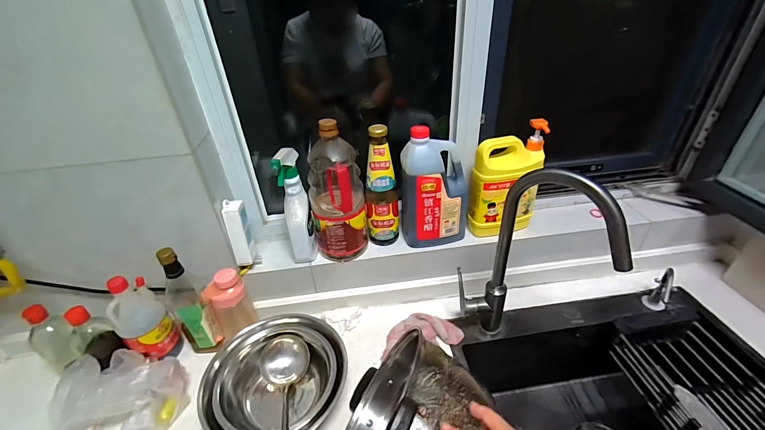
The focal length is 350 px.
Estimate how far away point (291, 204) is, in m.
0.675
